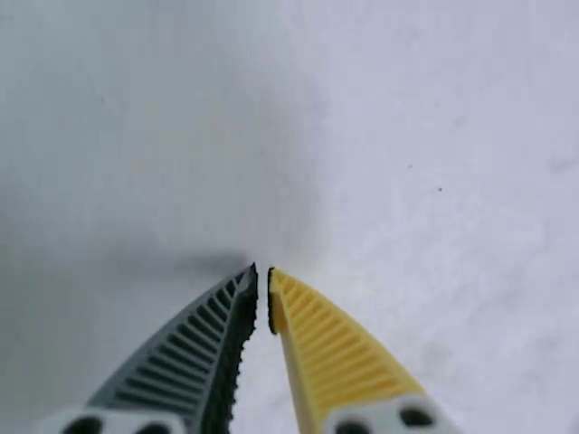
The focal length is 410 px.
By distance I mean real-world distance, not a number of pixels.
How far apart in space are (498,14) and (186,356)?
14.1 cm

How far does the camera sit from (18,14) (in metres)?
0.124

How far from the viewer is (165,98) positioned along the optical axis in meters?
0.127

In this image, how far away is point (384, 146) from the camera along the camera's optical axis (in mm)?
132

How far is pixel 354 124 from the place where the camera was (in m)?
0.132

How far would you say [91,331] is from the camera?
0.126 meters

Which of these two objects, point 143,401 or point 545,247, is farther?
point 545,247

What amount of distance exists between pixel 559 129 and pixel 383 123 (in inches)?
2.36

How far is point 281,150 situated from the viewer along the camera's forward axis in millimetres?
130

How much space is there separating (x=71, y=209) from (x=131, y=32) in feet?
0.188

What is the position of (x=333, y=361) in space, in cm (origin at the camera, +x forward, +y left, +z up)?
(9.3, -1.0, -3.3)

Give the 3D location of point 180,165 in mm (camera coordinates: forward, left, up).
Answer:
(128, 34, 17)

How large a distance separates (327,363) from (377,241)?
2.00 inches

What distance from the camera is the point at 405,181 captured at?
13.3 centimetres

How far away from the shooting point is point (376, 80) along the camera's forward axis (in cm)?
13.2

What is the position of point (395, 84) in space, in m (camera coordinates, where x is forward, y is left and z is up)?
(0.132, -0.034, 0.043)

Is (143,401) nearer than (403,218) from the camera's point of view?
Yes

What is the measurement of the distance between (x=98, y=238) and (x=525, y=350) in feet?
0.468

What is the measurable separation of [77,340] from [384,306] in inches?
3.82

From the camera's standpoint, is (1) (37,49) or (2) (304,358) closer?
(2) (304,358)

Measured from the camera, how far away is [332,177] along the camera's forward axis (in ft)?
0.430
